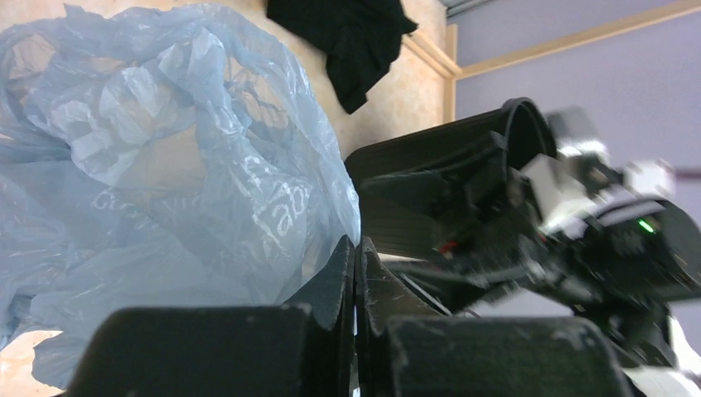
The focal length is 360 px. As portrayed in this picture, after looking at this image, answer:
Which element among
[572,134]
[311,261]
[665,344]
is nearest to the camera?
[311,261]

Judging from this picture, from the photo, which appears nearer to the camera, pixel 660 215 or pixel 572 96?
pixel 660 215

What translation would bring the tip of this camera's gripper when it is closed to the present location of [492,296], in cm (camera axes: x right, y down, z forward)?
(8.8, 4.4, 8.1)

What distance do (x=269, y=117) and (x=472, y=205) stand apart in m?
0.20

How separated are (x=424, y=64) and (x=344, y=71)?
1.009 ft

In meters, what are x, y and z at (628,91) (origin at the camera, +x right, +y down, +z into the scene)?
(0.530, -0.209, 0.688)

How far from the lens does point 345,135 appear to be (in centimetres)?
59.6

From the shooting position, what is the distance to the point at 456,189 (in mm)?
316

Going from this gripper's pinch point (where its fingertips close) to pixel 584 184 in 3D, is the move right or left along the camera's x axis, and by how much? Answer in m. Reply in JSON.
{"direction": "right", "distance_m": 0.142}

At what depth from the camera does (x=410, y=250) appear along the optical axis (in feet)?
1.65

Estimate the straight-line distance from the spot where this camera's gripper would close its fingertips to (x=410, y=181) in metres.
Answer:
0.18

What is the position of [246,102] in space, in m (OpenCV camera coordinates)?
(-0.048, -0.042, 0.157)

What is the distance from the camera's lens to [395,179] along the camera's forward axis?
0.32 meters

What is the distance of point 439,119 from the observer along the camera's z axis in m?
0.84

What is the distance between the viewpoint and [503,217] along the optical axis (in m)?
0.25

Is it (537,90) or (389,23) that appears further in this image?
(537,90)

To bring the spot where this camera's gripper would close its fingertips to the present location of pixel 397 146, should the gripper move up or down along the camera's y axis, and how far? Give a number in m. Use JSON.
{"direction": "up", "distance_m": 0.094}

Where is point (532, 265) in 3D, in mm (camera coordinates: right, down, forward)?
(103, 39, 208)

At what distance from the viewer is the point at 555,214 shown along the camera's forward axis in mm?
233

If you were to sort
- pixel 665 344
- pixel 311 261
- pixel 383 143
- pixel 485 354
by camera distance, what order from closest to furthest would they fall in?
pixel 485 354
pixel 311 261
pixel 665 344
pixel 383 143

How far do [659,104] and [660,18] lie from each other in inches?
5.83

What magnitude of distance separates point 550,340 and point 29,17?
43.5cm

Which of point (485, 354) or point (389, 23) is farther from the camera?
point (389, 23)

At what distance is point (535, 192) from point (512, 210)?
0.074 ft

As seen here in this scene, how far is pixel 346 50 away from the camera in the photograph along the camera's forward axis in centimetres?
56.5

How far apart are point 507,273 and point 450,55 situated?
0.79m

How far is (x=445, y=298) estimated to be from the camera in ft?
0.84
